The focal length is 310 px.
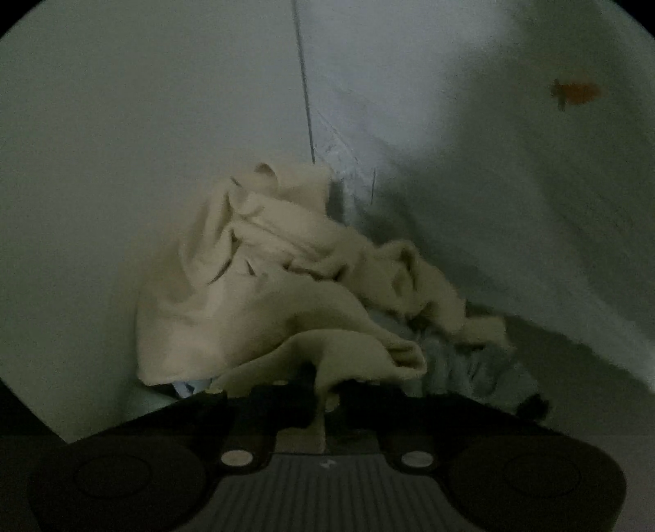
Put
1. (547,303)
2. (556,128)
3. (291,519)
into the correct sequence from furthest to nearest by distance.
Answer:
(547,303), (556,128), (291,519)

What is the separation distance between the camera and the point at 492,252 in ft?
1.12

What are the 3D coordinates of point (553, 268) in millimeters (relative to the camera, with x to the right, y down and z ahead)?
(283, -33, 307)

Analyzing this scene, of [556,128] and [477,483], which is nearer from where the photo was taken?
[477,483]

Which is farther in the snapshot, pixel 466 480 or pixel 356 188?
pixel 356 188

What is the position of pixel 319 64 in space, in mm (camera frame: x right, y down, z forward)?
(-9, -254, 265)

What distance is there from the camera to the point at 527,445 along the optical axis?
5.7cm

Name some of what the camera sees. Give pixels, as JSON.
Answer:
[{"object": "plain pale wall", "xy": [123, 164]}, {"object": "pale blue garment", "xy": [463, 364]}, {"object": "cream garment", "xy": [262, 295]}]

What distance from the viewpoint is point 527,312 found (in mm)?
357

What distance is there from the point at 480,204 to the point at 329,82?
0.22 meters

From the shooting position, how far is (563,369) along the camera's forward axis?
301 millimetres

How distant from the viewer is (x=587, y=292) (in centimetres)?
29.1

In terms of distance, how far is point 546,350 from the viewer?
324 mm

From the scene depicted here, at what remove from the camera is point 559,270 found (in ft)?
1.00

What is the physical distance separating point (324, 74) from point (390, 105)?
0.08 m

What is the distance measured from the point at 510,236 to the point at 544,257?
53 millimetres

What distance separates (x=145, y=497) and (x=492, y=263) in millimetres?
400

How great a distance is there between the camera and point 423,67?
249 millimetres
